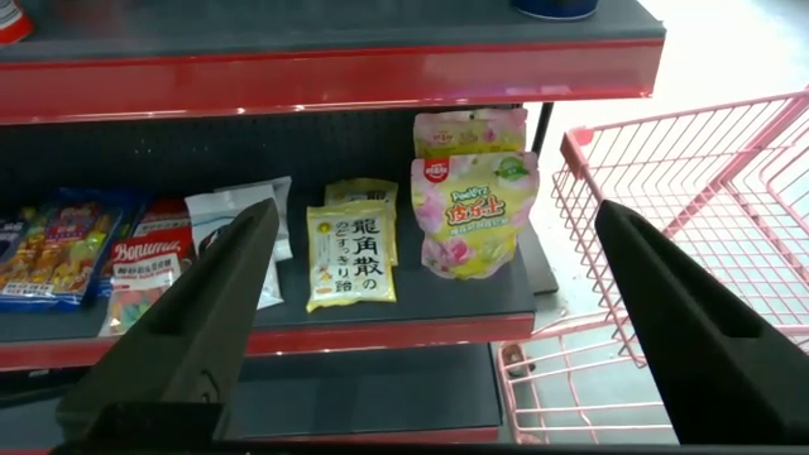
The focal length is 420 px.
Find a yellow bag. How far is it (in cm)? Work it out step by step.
Position in the image: (349, 260)
Edge pixels: (310, 258), (387, 251)
Size in the image = sqrt((387 - 310)**2 + (258 - 251)**2) = 77 px
Actual size ~ 11.9 cm
Depth = focal length * actual size / size in the image = 420 * 11.9 / 77 = 64.9 cm
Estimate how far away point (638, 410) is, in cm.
100.5
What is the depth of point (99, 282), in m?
0.648
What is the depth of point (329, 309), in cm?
61.7
